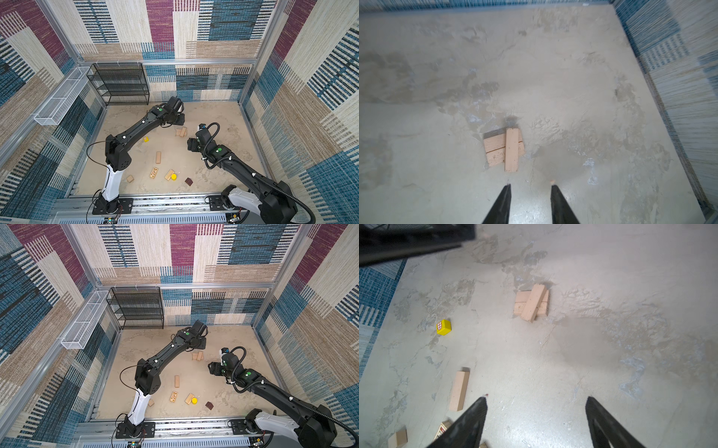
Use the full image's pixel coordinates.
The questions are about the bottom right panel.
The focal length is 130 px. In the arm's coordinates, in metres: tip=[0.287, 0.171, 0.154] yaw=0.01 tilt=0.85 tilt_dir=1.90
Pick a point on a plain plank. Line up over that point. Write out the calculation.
Plain plank: pixel (460, 391)
Spot straight below the gripper: (562, 390)
Error right in the image ≈ -0.216 m
Error up in the image ≈ -0.003 m
Image right, in the arm's axes = (cos(yaw), sin(yaw)) = (cos(0.01), sin(0.01)) = (1.000, 0.010)
Image up, in the arm's axes = (-sin(yaw), cos(yaw)) = (-0.010, 1.000)
Move = error right × image right + error up × image up = -0.216 × (1.000, 0.010) + (-0.003) × (-0.010, 1.000) = (-0.216, -0.005) m
Target = tip + move = (0.287, 0.171) + (-0.216, -0.005) = (0.071, 0.166) m
Length of the move = √((-0.216)² + (-0.005)²) = 0.216 m
Lined up before the move (within 0.02 m)? 0.216 ≥ 0.02, so no
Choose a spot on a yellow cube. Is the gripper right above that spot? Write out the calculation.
Yellow cube: pixel (443, 327)
Spot straight below the gripper: (562, 390)
Error right in the image ≈ -0.293 m
Error up in the image ≈ 0.141 m
Image right, in the arm's axes = (cos(yaw), sin(yaw)) = (cos(0.01), sin(0.01)) = (1.000, 0.010)
Image up, in the arm's axes = (-sin(yaw), cos(yaw)) = (-0.010, 1.000)
Move = error right × image right + error up × image up = -0.293 × (1.000, 0.010) + 0.141 × (-0.010, 1.000) = (-0.294, 0.138) m
Target = tip + move = (0.287, 0.171) + (-0.294, 0.138) = (-0.007, 0.309) m
Length of the move = √((-0.294)² + 0.138²) = 0.325 m
Lined up (within 0.02 m)? 0.325 ≥ 0.02, so no
